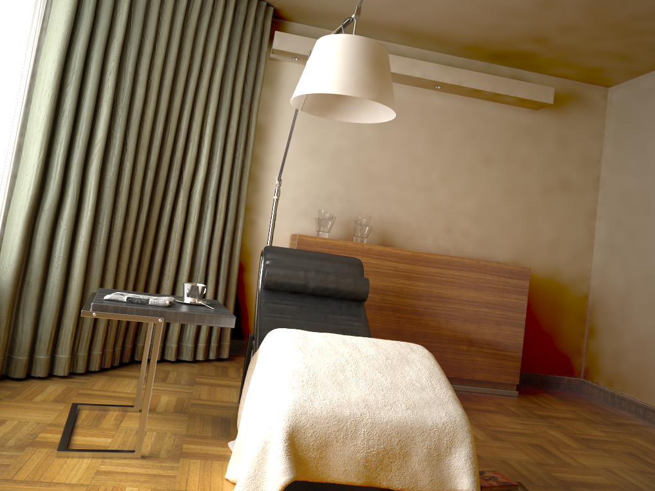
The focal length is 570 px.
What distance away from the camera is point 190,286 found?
2.37 meters

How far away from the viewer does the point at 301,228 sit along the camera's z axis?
13.7ft

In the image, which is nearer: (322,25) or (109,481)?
(109,481)

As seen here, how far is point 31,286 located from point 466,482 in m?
2.19

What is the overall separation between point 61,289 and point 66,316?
0.48 feet

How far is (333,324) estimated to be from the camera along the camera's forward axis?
2.91 meters

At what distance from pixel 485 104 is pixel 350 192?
4.32 feet

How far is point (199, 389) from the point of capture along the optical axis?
308 cm

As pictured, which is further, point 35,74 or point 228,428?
point 35,74

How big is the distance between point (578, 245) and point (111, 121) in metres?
3.62

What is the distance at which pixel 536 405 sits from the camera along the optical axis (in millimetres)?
3846

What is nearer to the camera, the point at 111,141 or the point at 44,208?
the point at 44,208

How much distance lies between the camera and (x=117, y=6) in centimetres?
292

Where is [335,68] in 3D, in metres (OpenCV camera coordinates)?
(0.03, -0.69, 2.17)

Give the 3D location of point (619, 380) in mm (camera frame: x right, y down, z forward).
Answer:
(2105, 967, 4196)

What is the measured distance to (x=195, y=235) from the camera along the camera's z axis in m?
3.58

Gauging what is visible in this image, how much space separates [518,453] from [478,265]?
1479 millimetres

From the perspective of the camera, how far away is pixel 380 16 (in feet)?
12.6

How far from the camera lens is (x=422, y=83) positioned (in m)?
4.23

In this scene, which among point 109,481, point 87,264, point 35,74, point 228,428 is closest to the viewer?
point 109,481

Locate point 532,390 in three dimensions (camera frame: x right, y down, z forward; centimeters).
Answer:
(152, 107, 433)

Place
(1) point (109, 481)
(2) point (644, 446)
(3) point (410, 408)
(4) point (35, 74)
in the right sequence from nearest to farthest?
(3) point (410, 408) < (1) point (109, 481) < (4) point (35, 74) < (2) point (644, 446)

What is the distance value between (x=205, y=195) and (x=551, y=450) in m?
2.42
